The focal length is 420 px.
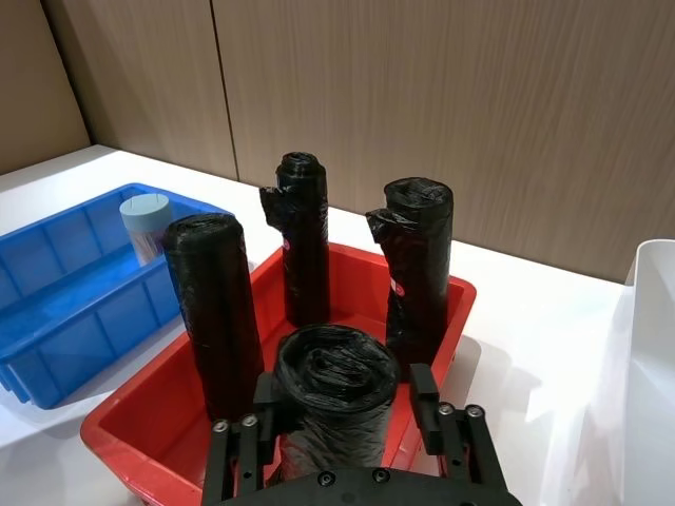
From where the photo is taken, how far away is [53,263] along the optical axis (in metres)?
0.444

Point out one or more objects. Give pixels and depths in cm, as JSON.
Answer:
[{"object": "blue box", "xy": [63, 290], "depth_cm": 44.1}]

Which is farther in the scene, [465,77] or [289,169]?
[465,77]

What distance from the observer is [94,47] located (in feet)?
2.282

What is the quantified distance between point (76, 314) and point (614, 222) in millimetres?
502

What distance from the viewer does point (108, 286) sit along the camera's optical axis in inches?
17.90

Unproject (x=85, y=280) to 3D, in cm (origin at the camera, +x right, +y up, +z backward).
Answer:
(-27.6, -3.0, -45.7)

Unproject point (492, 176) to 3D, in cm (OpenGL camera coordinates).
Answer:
(17.6, 8.7, -46.6)

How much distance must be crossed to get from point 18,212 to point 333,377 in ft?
2.165

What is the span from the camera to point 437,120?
0.466 meters

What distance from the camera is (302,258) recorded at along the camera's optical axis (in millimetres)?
350

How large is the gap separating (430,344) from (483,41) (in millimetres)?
299

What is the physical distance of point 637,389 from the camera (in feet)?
1.101

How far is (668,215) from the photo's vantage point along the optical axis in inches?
15.60

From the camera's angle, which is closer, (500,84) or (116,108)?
(500,84)

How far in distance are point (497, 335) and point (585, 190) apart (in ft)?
0.589

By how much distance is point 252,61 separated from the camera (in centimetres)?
55.6

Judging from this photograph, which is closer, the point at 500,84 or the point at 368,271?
the point at 368,271
